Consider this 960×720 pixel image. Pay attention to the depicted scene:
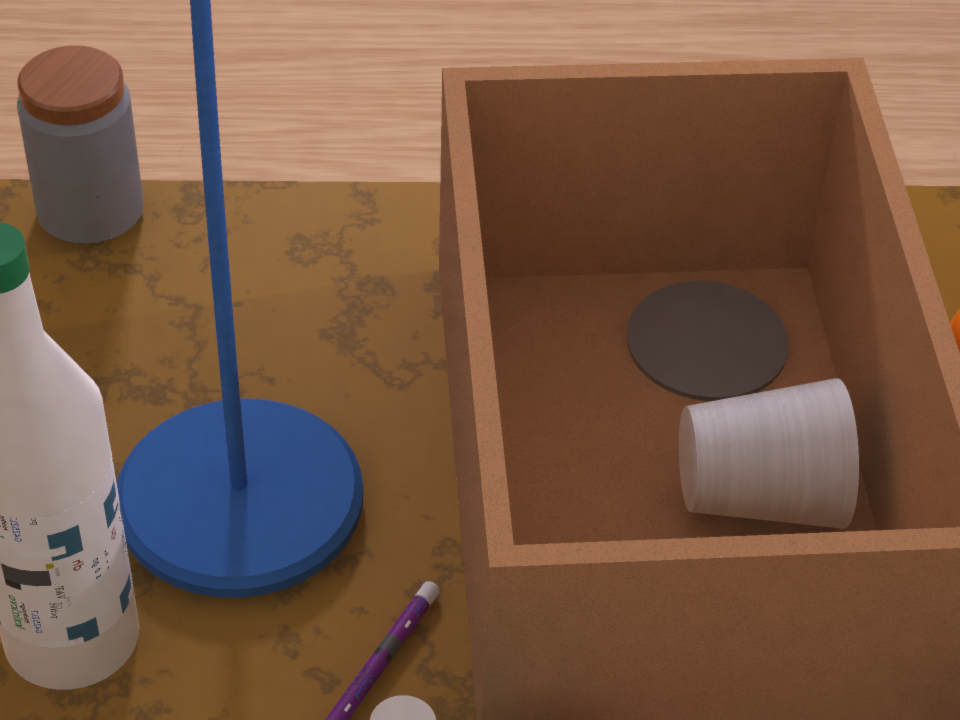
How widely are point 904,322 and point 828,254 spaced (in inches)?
6.88

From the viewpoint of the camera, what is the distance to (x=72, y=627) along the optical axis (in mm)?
1064

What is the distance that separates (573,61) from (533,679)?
153.6 cm

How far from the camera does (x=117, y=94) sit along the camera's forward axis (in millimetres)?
1277

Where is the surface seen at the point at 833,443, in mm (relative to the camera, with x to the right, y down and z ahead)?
(200, 47, 1132)

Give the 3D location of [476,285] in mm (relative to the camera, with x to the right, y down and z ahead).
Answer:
(-2, -40, 1087)

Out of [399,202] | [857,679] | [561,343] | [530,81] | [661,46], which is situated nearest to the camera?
[857,679]

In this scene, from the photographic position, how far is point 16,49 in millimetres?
2453

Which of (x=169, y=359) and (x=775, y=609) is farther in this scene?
(x=169, y=359)

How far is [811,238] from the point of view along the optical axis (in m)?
1.325

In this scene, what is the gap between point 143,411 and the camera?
1245 mm

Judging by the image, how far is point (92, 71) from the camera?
1284 mm

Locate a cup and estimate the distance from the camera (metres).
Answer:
[773, 455], 1.134 metres

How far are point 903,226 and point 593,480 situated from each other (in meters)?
0.241

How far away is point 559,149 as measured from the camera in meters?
1.253

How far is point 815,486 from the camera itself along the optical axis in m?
1.136

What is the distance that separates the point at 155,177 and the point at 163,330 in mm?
1038

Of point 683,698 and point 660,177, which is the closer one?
point 683,698
